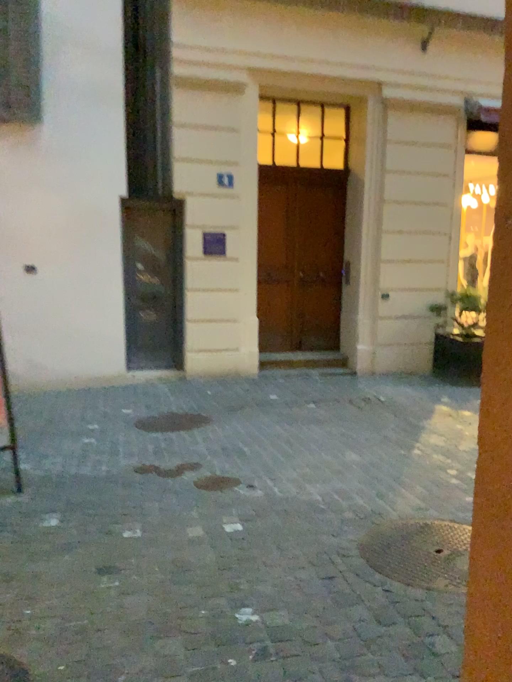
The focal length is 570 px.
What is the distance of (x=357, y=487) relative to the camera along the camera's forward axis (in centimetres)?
336

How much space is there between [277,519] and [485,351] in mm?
2215

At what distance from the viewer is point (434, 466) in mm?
3711

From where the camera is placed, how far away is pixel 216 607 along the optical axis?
2.14 metres

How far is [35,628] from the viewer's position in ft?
6.65

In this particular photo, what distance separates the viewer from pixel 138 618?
208 cm

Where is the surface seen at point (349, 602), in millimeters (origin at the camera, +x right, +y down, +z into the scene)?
(362, 1032, 2170)

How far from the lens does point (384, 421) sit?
4938 millimetres

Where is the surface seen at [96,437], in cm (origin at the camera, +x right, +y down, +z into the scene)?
(-128, 83, 455)

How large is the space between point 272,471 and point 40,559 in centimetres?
156

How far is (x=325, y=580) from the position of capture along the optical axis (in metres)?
2.33

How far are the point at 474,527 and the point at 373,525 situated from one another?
1982 mm

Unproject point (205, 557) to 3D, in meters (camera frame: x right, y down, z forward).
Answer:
(-0.22, 1.00, 2.54)

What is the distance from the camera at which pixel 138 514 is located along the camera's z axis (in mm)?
3027

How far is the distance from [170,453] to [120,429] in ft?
2.80

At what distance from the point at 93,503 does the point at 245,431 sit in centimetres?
165

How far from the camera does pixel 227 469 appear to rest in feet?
12.3
